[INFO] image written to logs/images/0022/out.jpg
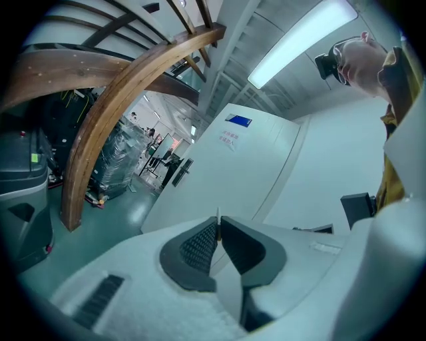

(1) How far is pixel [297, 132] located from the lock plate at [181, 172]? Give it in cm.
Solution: ~122.2cm.
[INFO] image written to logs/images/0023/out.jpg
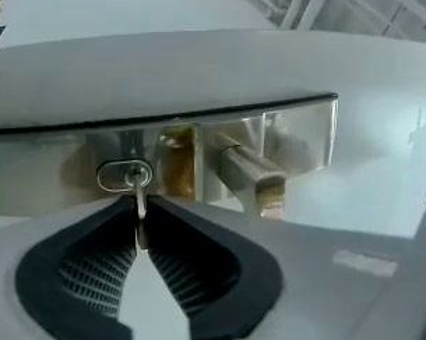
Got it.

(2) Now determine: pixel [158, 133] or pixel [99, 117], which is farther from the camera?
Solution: Pixel [158, 133].
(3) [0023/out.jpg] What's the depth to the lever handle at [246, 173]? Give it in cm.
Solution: ~13.4cm.
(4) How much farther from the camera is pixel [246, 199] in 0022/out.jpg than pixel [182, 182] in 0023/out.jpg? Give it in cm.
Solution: 61.5cm.
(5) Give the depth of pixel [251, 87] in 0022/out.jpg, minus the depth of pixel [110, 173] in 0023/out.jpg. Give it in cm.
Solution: 89.6cm.
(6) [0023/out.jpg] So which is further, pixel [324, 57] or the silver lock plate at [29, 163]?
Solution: Pixel [324, 57].
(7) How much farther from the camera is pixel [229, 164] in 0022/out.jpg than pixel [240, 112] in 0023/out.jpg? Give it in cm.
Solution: 75.3cm.
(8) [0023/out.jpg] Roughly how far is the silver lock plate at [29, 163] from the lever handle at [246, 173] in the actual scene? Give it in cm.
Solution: ~13.3cm.
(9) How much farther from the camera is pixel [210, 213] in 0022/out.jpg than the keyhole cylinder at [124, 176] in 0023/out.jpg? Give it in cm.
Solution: 69.2cm.
